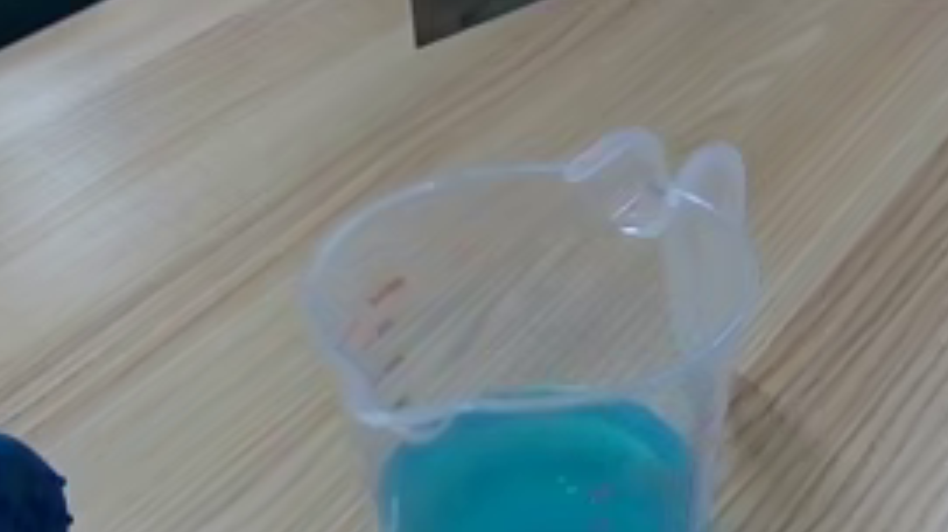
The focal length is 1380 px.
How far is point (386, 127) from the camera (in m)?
0.531
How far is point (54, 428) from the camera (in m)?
0.396
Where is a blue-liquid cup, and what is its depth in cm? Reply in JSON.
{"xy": [533, 327], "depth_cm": 33.9}
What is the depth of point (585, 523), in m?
0.282
